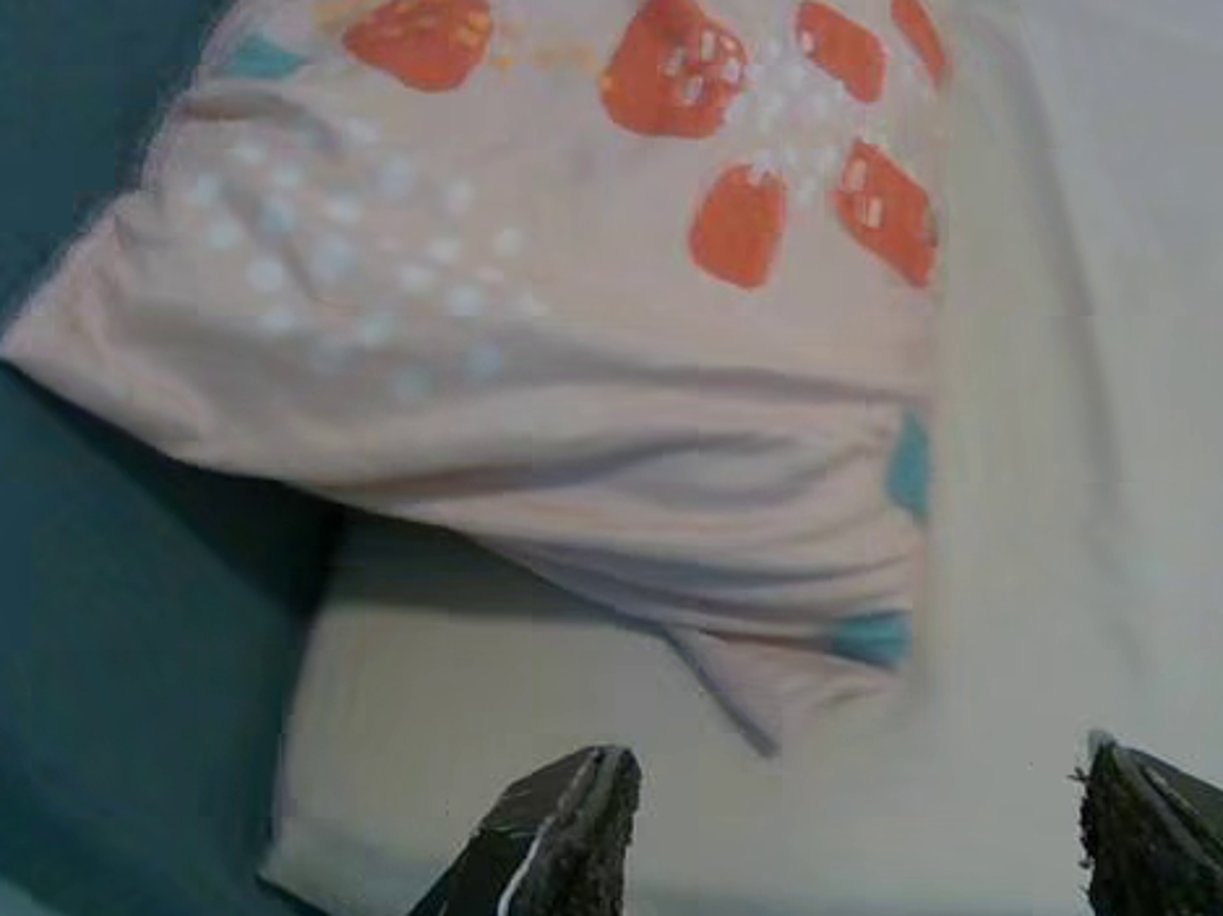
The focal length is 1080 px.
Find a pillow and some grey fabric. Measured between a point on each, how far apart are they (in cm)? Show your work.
Pillow: at (551, 270), depth ≈ 39.9 cm
Grey fabric: at (87, 609), depth ≈ 38.7 cm
Difference across the image ≈ 20.7 cm
Depth difference = 39.9 − 38.7 = 1.2 cm
Straight-line distance = √(difference across the image² + depth difference²) = √(20.7² + 1.2²) = 20.7 cm
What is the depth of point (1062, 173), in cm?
63.0
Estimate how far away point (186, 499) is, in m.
0.430
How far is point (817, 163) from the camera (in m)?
0.466
